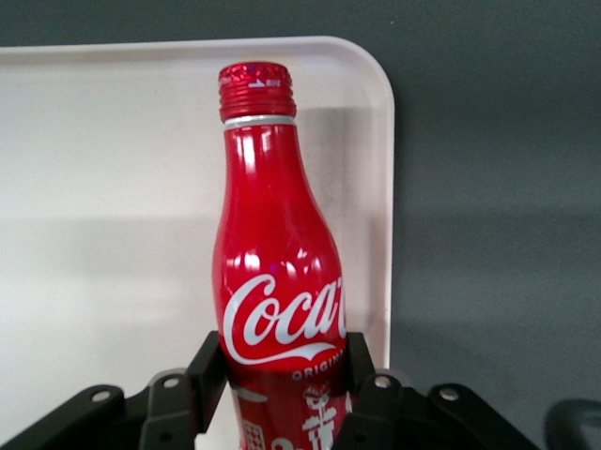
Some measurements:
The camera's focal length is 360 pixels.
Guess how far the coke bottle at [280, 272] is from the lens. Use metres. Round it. 0.12 m
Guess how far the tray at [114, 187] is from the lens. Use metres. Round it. 0.19 m
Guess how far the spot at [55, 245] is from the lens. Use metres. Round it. 0.20 m
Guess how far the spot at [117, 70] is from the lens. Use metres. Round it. 0.19 m
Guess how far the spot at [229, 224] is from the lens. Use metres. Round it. 0.12 m
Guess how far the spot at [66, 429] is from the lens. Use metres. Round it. 0.09 m
